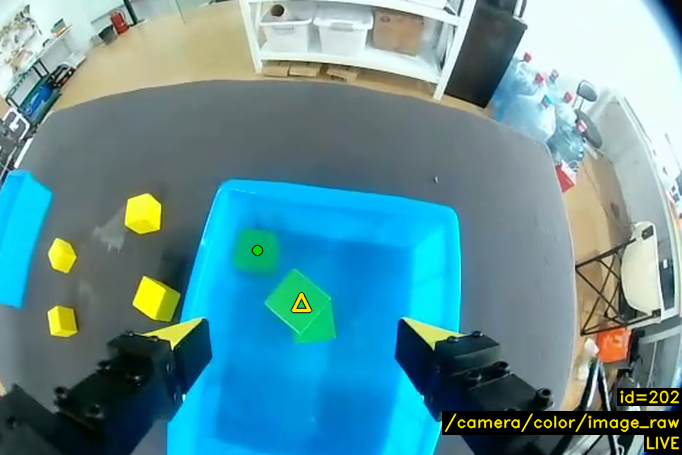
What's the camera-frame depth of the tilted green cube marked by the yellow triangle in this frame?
roughly 14.9 cm
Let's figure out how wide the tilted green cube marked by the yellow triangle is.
roughly 3.0 cm
